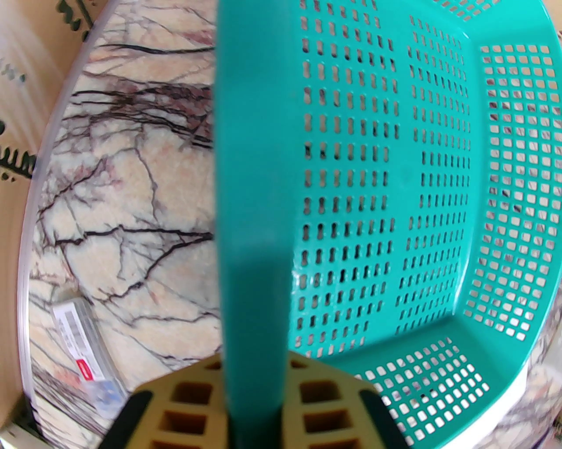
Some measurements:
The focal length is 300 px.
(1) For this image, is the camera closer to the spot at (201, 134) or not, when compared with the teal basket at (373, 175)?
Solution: No
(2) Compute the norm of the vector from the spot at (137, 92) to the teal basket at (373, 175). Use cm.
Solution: 21.3
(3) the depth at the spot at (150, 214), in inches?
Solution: 9.0
